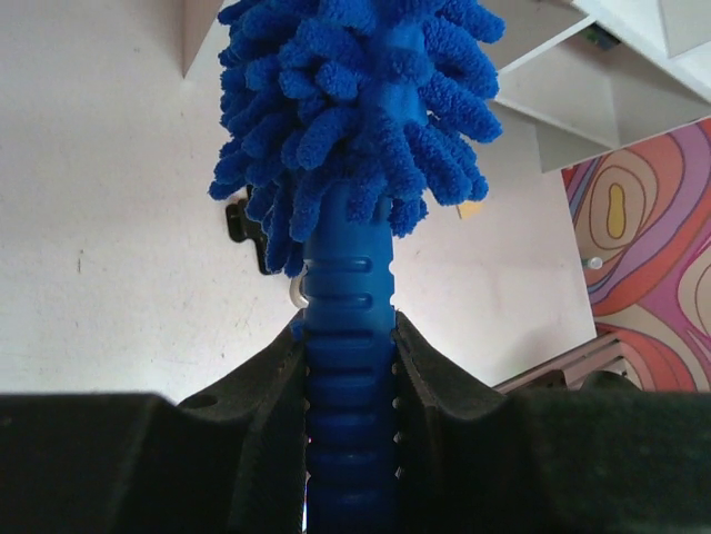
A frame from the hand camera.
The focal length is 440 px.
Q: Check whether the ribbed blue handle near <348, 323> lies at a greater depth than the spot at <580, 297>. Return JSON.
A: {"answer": false}
